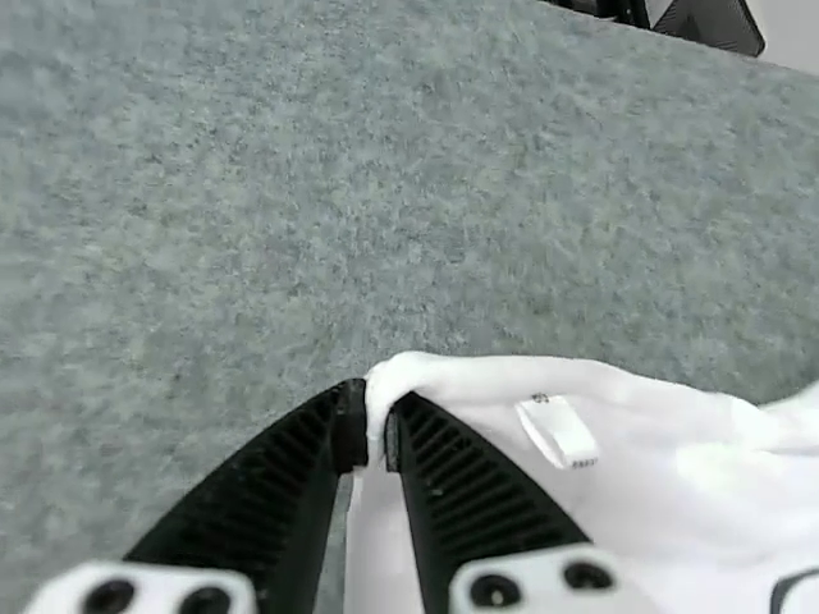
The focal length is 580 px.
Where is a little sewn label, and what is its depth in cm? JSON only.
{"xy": [557, 430], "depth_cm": 14.9}
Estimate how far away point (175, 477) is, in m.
0.151
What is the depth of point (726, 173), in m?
0.238
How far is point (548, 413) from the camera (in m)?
0.150
